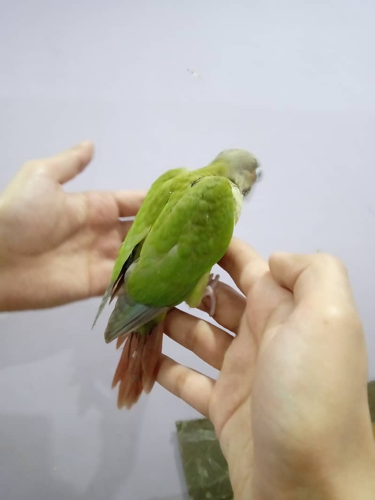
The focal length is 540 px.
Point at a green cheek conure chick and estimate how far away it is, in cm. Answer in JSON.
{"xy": [172, 259], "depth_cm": 38.4}
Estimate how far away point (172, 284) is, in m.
0.388
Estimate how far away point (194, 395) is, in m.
0.414
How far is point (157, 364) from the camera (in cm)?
44.0
